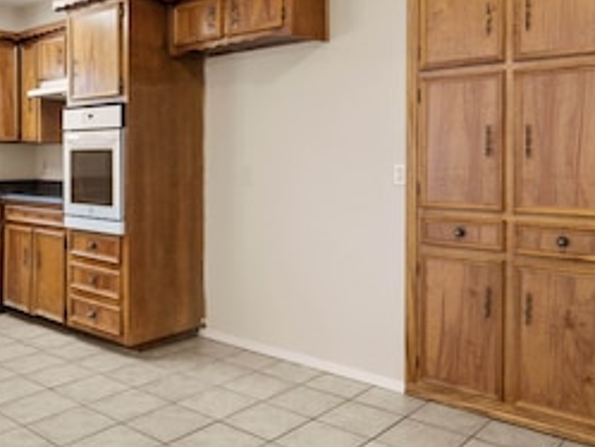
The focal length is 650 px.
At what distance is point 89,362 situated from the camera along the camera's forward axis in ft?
13.6

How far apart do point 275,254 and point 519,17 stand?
2.05m

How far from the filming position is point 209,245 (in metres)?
4.65

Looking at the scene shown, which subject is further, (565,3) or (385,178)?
(385,178)

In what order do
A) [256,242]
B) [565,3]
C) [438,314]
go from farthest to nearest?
[256,242] → [438,314] → [565,3]

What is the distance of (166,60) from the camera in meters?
4.29

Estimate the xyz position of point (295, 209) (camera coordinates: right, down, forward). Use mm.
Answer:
(-32, -109, 4153)

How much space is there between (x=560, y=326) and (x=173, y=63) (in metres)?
2.86

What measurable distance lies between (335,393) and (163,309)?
1.36 meters

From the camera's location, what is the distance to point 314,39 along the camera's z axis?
151 inches

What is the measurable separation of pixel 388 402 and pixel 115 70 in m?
2.61

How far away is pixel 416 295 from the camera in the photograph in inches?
144

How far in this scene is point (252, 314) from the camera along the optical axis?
445cm

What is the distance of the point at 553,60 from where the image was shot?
311cm

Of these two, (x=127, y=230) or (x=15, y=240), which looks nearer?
(x=127, y=230)

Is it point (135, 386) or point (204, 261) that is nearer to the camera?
point (135, 386)

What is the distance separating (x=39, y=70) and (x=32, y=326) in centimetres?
213

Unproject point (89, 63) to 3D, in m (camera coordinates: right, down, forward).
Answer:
(-1.44, -1.11, 4.24)

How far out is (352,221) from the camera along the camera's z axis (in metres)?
3.90

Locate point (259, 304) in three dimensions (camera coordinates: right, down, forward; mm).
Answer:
(-276, 524, 4403)

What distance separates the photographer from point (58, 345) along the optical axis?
447 centimetres

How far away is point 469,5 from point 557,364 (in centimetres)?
182

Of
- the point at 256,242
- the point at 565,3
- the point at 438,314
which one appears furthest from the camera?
the point at 256,242
